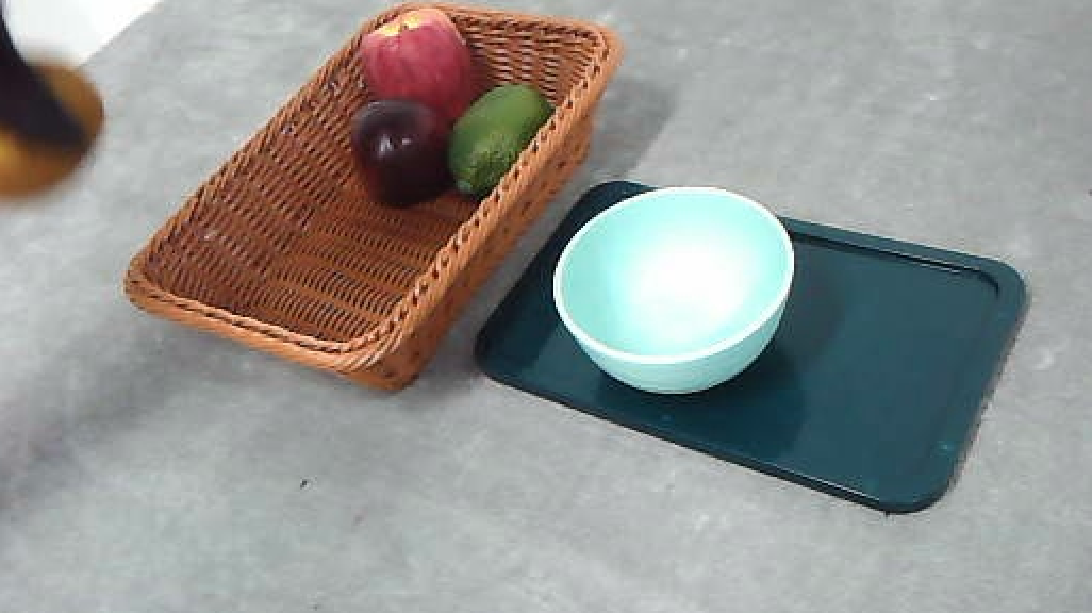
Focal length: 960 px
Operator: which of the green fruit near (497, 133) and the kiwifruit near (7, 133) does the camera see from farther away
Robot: green fruit
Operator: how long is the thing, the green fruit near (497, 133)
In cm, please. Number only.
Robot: 7.5
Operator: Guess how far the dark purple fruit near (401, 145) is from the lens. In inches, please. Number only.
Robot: 22.3
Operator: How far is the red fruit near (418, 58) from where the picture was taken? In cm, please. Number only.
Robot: 59.6
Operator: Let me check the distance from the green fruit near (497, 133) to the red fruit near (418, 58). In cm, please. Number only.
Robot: 8.4
